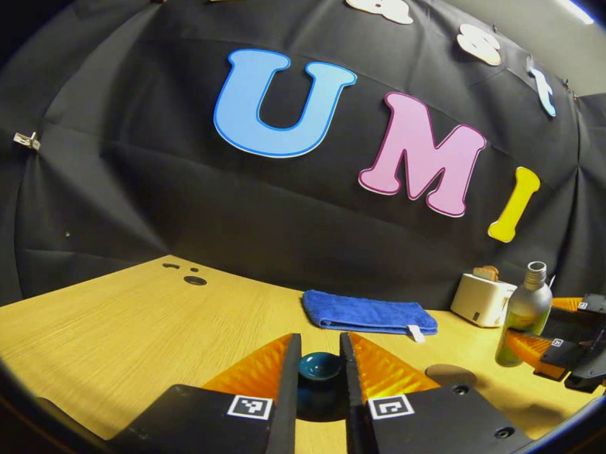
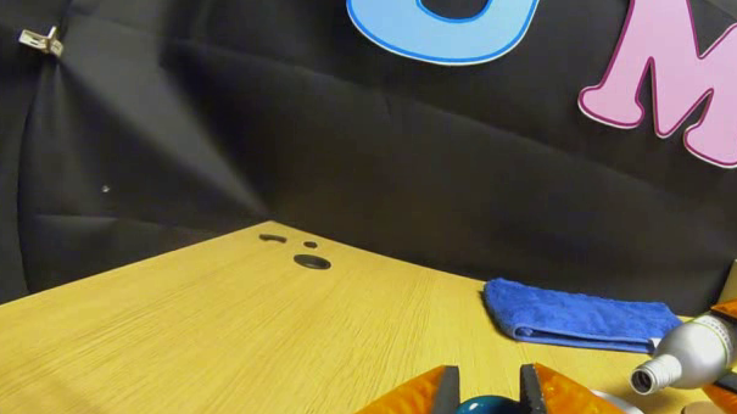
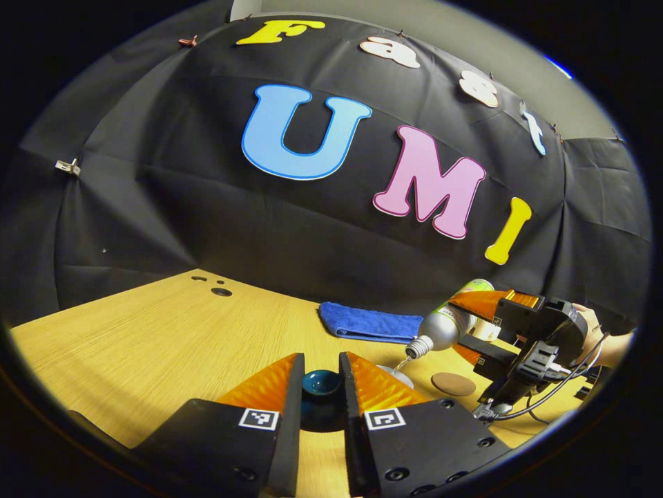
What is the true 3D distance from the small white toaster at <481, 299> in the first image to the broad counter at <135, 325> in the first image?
approx 846 millimetres
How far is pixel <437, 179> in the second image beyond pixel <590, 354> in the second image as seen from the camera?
Pixel <437, 179> in the second image is farther by 239 millimetres.
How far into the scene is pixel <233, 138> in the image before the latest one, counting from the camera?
It's 653 millimetres away.
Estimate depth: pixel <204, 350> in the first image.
Pixel <204, 350> in the first image sits about 266 millimetres away.
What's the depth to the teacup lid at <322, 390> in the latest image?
I'd say 102 millimetres.
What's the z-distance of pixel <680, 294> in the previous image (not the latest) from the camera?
The depth is 579 millimetres.
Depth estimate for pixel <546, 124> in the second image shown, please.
About 554 millimetres.
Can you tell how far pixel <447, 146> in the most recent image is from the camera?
Around 596 millimetres.
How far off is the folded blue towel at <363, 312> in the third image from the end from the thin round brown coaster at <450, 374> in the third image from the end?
approx 274 millimetres
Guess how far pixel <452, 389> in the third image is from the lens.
Approximately 250 millimetres.
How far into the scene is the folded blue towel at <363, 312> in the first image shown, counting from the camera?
It's about 522 millimetres away.
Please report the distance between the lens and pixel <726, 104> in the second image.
I'd say 451 millimetres.
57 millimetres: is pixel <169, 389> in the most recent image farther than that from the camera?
yep
